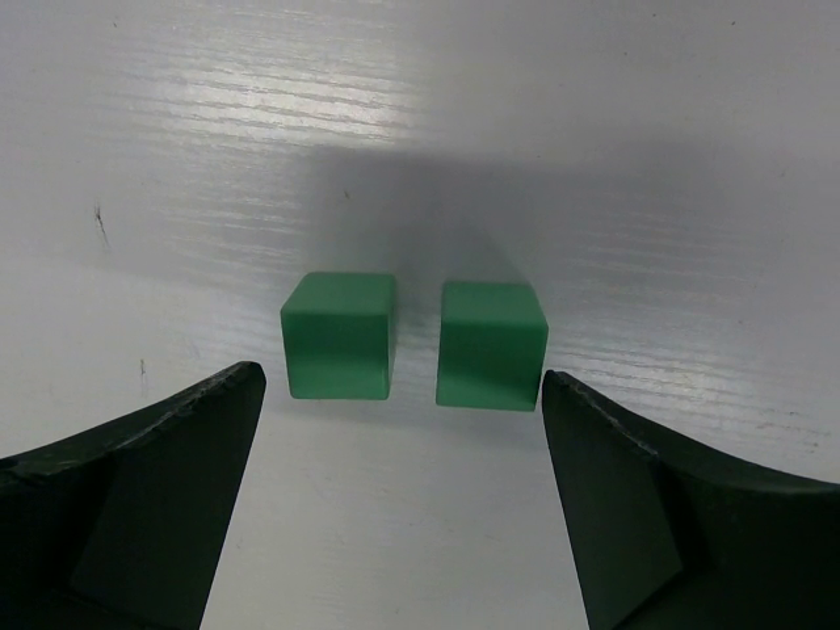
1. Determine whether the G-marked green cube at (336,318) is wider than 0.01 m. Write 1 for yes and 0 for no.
1
